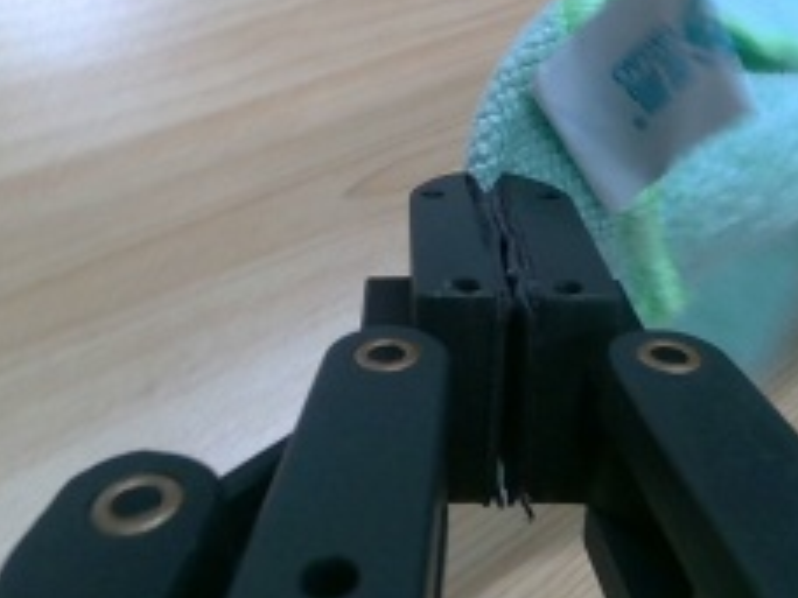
Side to side, the width of the small white label is about 3 cm.
